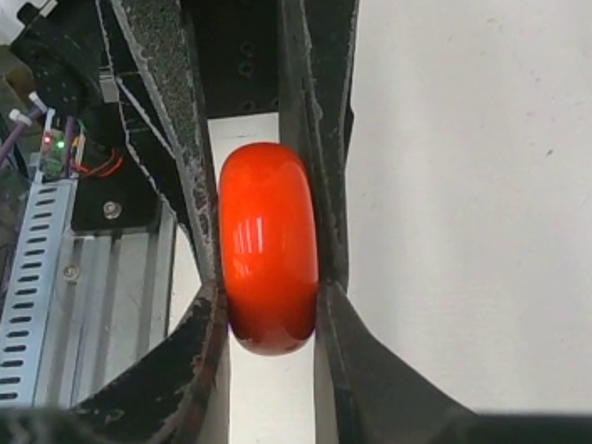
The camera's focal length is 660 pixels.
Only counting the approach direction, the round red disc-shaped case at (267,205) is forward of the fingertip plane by 0.5 centimeters.
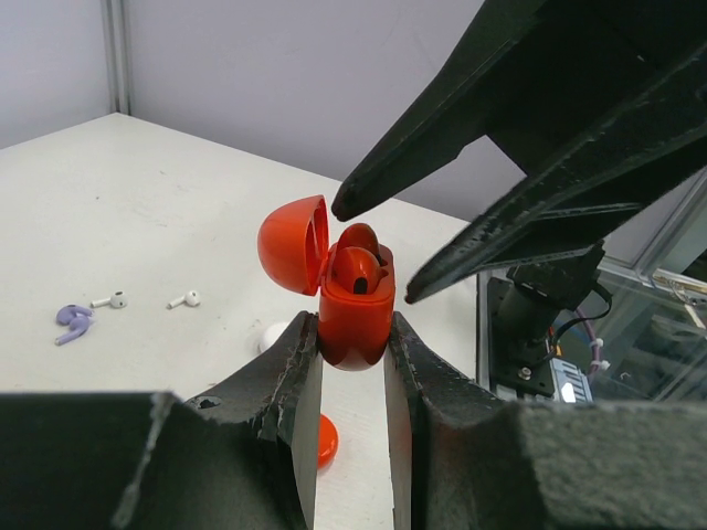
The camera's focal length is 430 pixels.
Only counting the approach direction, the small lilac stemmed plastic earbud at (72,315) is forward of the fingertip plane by 13.3 centimeters.
